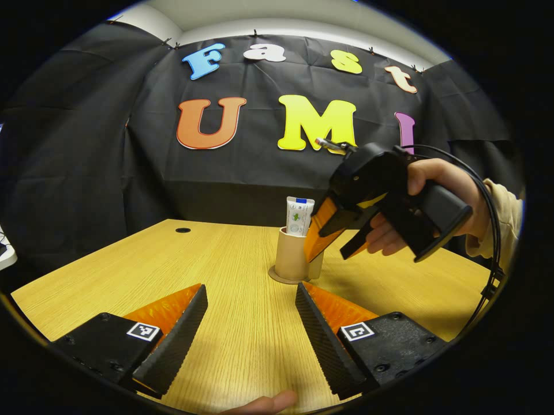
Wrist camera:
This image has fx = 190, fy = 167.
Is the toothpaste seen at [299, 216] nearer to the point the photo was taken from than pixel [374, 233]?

no

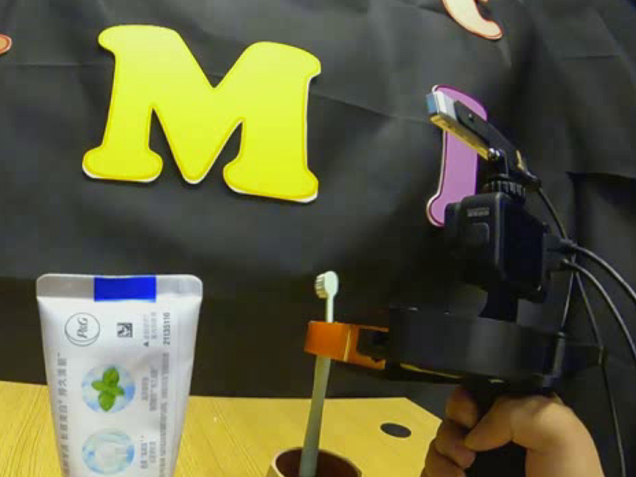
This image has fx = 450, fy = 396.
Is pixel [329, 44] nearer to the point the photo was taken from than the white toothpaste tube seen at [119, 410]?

no

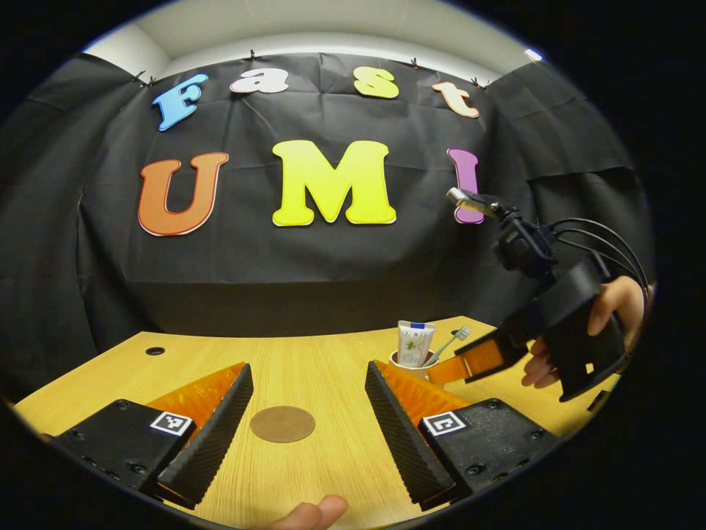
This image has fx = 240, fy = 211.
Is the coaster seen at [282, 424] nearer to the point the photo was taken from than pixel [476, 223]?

yes

